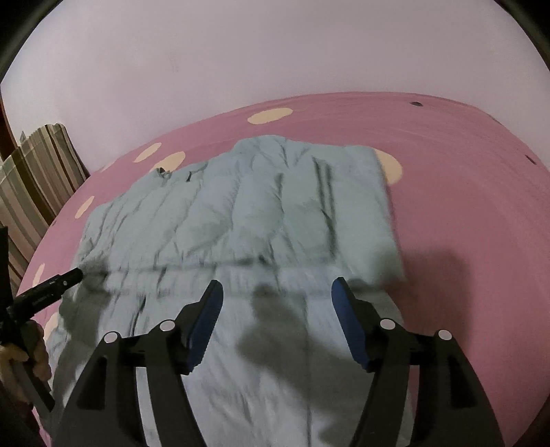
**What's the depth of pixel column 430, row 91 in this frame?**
Its depth is about 41.8cm.

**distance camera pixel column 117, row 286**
That's 18.5cm.

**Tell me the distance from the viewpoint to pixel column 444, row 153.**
I'd say 23.7cm.

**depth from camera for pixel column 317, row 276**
Roughly 15.6cm.

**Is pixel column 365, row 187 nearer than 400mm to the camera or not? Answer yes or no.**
yes

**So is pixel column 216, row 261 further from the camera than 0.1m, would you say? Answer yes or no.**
yes

